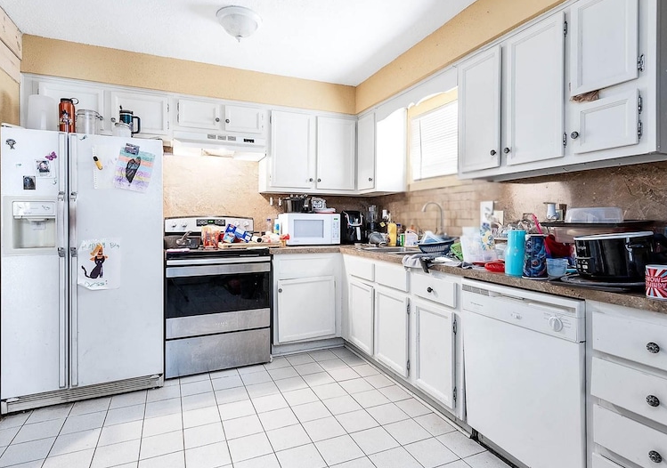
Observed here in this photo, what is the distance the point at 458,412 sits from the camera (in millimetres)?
2133

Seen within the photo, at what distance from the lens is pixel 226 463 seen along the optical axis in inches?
73.9

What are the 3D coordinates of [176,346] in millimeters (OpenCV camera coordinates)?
(-1147, 819, 2850)

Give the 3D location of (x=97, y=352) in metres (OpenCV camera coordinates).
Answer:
(-1.54, 0.77, 2.53)

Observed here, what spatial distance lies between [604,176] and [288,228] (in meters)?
2.30

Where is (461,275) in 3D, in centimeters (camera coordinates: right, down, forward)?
(67, 21, 206)

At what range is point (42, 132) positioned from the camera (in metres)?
2.35

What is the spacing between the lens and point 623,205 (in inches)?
75.7

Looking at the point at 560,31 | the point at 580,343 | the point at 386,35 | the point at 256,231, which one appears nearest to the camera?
the point at 580,343

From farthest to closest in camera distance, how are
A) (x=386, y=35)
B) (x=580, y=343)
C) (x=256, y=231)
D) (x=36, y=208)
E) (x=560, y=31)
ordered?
(x=256, y=231), (x=386, y=35), (x=36, y=208), (x=560, y=31), (x=580, y=343)

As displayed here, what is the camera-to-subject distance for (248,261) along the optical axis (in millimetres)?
3070

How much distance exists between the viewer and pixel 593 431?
58.0 inches

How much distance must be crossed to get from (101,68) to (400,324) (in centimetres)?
298

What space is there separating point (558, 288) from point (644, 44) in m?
1.06

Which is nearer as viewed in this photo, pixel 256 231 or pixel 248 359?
pixel 248 359

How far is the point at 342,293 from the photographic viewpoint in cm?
344

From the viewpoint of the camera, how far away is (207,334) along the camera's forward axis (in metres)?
2.94

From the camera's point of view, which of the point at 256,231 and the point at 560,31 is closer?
the point at 560,31

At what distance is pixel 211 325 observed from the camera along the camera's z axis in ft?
9.70

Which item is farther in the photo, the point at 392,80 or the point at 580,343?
the point at 392,80

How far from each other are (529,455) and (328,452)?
914mm

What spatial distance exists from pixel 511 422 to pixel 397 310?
3.25 ft

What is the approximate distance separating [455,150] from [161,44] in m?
2.43
